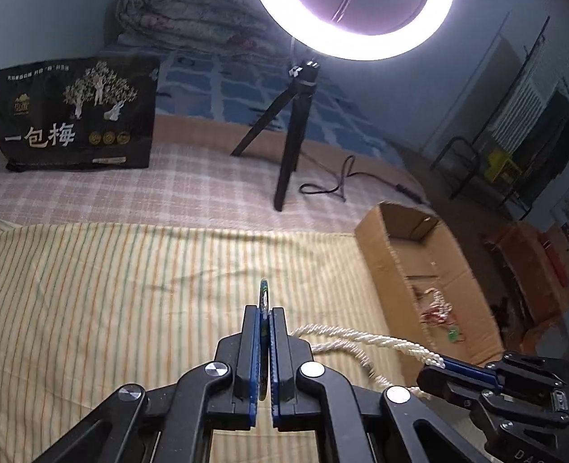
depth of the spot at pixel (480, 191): 214.6 centimeters
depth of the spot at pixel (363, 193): 50.1 centimeters
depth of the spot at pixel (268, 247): 32.2 centimeters
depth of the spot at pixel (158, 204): 30.5 centimeters
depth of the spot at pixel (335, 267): 34.6 centimeters
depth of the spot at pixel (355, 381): 25.1 centimeters
